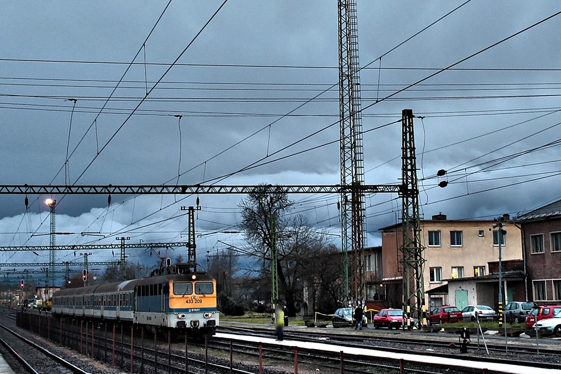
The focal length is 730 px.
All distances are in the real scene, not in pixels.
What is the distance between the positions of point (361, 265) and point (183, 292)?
15041mm

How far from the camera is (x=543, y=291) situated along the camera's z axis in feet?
168

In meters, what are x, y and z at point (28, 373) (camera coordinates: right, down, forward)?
(-8.46, 6.25, 24.33)

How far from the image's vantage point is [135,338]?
40626mm

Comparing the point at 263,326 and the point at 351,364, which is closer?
the point at 351,364

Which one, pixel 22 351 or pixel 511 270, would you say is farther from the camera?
pixel 511 270

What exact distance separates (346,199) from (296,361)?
107 feet

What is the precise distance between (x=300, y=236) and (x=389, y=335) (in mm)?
34879

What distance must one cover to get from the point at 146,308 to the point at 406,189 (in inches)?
603

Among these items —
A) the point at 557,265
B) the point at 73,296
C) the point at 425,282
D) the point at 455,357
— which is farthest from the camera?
the point at 425,282

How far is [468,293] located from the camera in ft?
201

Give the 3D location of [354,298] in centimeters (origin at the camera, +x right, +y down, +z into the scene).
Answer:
(504, 767, 4979)

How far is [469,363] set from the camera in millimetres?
20310

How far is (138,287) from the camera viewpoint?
39805mm

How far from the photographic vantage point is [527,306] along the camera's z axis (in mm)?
45305

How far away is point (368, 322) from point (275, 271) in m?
9.55

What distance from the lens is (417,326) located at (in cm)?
4184

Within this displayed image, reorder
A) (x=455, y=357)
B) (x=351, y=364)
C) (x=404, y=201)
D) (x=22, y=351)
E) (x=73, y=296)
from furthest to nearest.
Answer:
(x=73, y=296)
(x=404, y=201)
(x=22, y=351)
(x=455, y=357)
(x=351, y=364)

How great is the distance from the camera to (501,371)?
9108 mm

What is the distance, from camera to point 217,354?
93.3 ft

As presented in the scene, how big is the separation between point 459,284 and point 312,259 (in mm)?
15214

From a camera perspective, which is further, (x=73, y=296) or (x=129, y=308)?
(x=73, y=296)

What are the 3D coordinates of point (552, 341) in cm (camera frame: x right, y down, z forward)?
(1190, 676, 3181)
